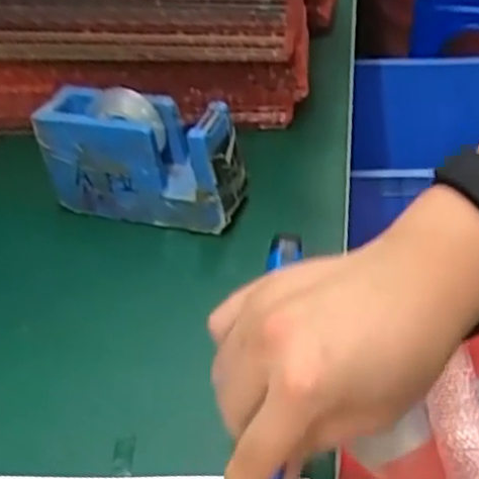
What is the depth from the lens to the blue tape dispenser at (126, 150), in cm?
50.5
